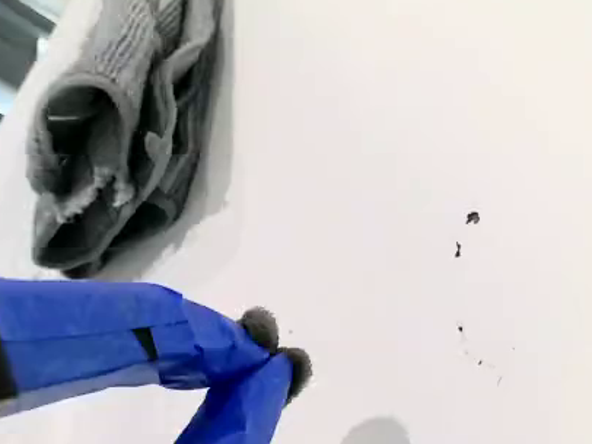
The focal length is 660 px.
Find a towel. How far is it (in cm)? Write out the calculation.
Position in the image: (118, 123)
Endpoints: (44, 97), (204, 120)
Size in pixels = √((204 - 44)² + (120 - 97)²) = 162 px
Actual size ≈ 6.5 cm
Depth = focal length · actual size / size in pixels = 660 · 6.5 / 162 = 26.5 cm
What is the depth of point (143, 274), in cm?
26.9
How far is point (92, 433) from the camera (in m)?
0.249
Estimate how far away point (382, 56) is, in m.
0.208
